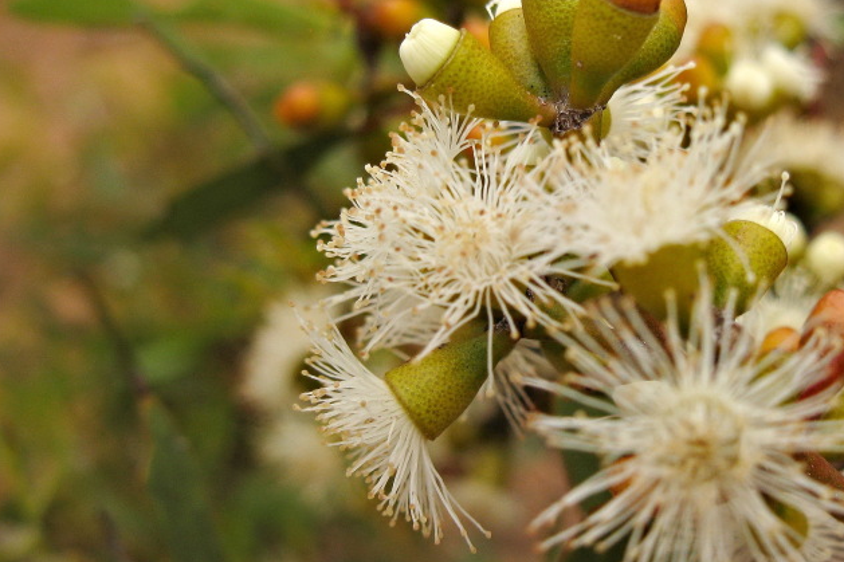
Euclidean the bud cluster seen at (554,39)–the cluster of white flowers seen at (624,319):
0.8 in
the cluster of white flowers seen at (624,319) depth estimate:
3.5 in
more distant: the pointed leaf seen at (236,189) or the yellow-green seed capsule seen at (554,3):
The pointed leaf
the white fluffy flower seen at (702,463) distance from viewpoint:
3.2 in
